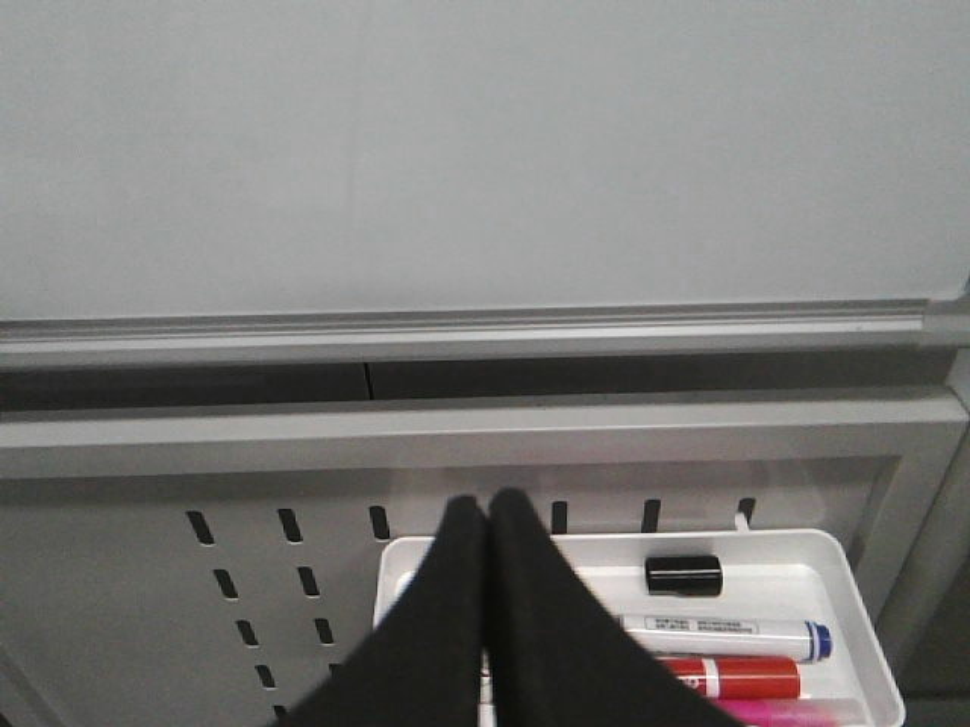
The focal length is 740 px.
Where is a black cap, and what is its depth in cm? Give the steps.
Location: (682, 573)
Opposite edges: (644, 576), (722, 576)
Span in the image = 722 - 644 = 78 px
True span: about 3.5 cm
Depth = focal length * true span / span in the image = 740 * 3.5 / 78 = 33.2 cm
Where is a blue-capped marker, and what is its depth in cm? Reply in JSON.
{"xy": [728, 638], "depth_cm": 32.8}
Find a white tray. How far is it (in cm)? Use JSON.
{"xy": [788, 550], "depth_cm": 35.8}
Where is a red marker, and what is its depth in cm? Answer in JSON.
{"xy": [743, 676], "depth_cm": 31.8}
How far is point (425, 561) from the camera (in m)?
0.091
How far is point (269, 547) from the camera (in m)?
0.371
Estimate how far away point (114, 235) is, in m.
0.287
